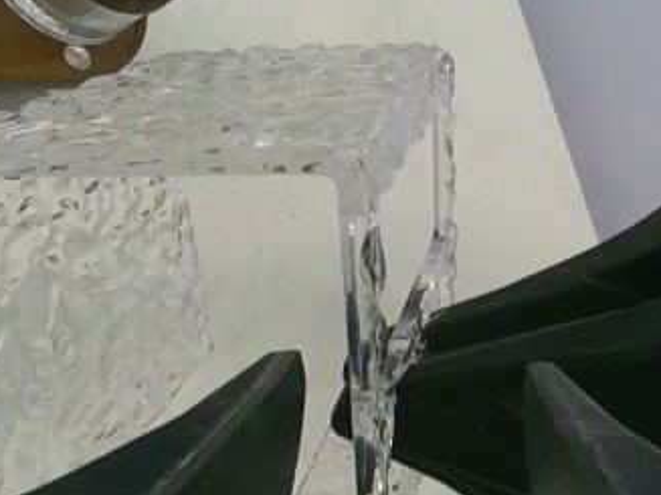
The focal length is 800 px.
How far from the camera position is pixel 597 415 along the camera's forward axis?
0.11 metres

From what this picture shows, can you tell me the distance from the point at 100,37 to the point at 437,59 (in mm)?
200

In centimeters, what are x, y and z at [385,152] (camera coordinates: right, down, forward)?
(1.0, -1.6, 13.9)

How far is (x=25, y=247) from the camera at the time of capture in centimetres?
17.1

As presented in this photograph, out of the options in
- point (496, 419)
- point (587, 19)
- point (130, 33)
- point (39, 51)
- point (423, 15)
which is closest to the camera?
point (496, 419)

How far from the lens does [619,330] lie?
0.16 meters

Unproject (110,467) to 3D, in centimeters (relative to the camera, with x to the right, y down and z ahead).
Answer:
(-2.5, 2.5, 9.4)

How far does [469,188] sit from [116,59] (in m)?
0.32

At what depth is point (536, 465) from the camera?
0.12 metres

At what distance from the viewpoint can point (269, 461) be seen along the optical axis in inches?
4.90

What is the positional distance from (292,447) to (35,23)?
0.839 feet

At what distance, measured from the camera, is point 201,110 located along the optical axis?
0.17m

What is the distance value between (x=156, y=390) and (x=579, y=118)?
0.65m

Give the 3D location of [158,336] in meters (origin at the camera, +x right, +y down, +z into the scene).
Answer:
(-0.047, 0.025, 0.226)

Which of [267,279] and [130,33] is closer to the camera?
[130,33]

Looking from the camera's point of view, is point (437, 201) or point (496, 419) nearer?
point (496, 419)

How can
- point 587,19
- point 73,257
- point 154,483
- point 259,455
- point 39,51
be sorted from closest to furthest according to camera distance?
point 154,483 < point 259,455 < point 73,257 < point 39,51 < point 587,19

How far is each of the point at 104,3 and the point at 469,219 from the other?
343mm

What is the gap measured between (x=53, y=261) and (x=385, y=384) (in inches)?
3.16

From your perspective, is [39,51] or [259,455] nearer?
[259,455]

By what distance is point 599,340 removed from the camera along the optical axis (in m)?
0.15

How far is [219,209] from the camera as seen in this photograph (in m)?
0.42

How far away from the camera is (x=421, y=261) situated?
188 mm
